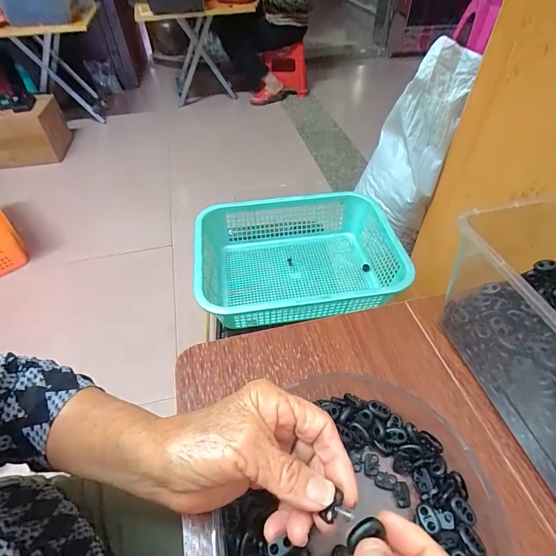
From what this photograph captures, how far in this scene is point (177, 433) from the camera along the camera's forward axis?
7.88 inches

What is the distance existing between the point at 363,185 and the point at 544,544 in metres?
0.924

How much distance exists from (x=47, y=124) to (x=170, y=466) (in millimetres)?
2255

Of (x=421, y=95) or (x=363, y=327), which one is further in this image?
(x=421, y=95)

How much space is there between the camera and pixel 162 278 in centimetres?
145.4

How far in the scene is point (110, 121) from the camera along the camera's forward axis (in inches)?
96.69

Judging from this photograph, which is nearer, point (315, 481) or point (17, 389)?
point (315, 481)

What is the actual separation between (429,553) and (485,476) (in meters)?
0.175

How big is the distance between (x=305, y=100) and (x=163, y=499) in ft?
9.402

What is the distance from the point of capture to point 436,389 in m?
0.366

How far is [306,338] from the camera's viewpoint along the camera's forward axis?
1.329 feet

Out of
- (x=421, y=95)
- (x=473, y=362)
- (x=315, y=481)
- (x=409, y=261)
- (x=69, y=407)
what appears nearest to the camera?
(x=315, y=481)

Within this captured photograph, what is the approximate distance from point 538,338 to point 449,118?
1.969 feet

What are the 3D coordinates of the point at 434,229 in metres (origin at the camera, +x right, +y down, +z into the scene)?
(0.425, -0.130, 0.938)

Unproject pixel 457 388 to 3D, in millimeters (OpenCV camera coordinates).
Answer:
(190, 117, 366)

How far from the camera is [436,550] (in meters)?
0.176

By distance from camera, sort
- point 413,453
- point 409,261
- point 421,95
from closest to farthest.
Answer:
point 413,453
point 409,261
point 421,95

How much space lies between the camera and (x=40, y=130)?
183.4cm

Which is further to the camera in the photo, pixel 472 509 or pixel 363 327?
pixel 363 327

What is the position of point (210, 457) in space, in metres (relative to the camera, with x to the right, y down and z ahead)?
(-0.037, 0.098, 0.189)

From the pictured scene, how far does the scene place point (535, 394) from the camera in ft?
0.961

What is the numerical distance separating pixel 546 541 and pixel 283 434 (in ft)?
0.820

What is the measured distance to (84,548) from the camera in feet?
1.007
